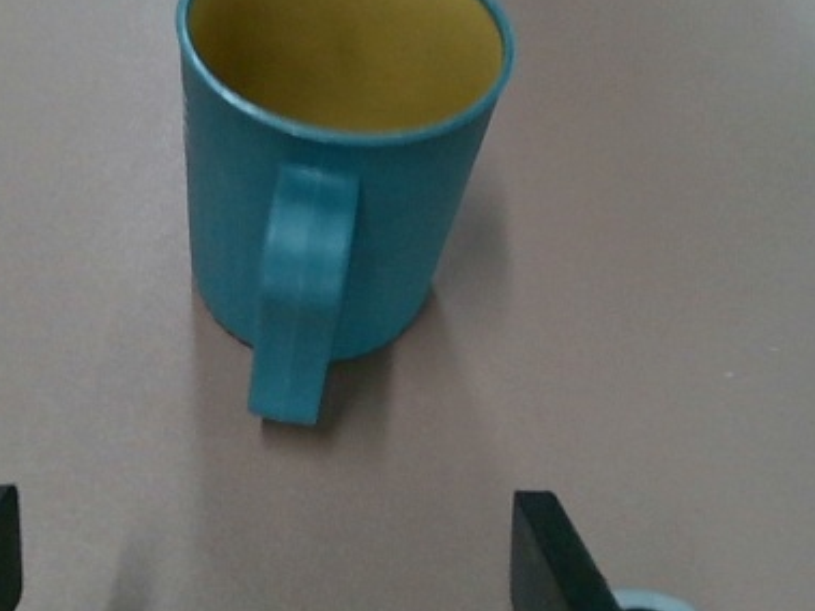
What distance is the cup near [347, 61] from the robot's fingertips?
Approximately 128 mm.
